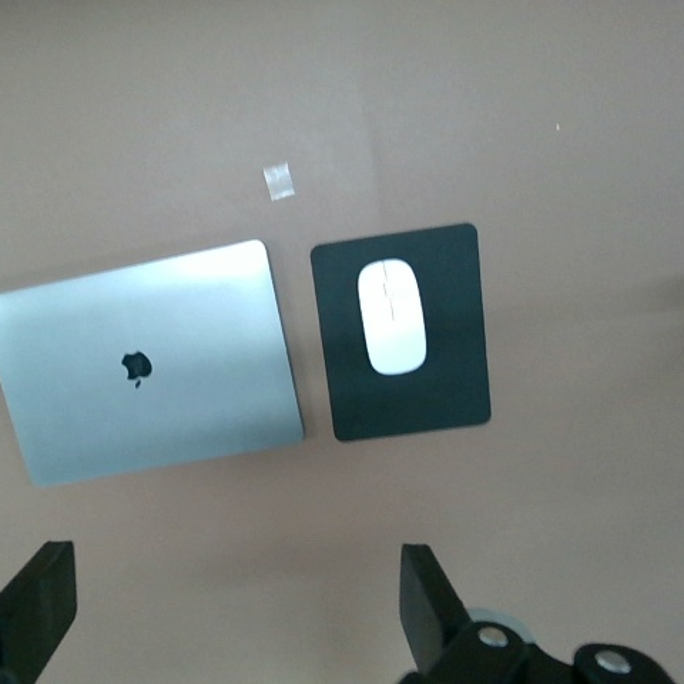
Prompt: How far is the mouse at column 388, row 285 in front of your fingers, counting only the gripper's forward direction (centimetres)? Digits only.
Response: 39.2

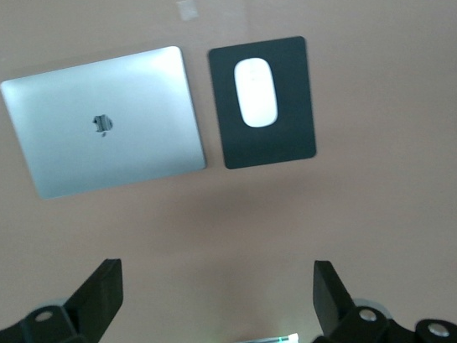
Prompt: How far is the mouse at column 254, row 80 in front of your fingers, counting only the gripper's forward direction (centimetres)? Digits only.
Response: 39.2

